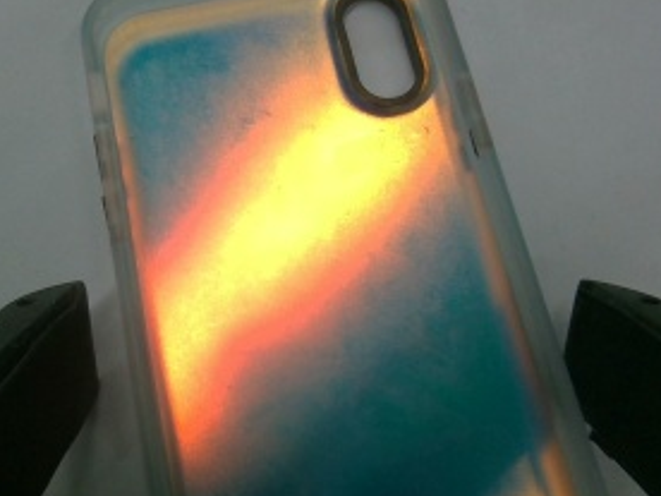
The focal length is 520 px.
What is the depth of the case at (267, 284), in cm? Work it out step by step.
True span ≈ 8.1 cm
Edges: (123, 304), (524, 249)
Apparent span = √((524 - 123)² + (304 - 249)²) = 405 px
Distance from the camera = focal length · true span / apparent span = 520 · 8.1 / 405 = 10.4 cm
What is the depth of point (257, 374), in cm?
9.9
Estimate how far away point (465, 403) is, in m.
0.098
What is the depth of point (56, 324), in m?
0.076
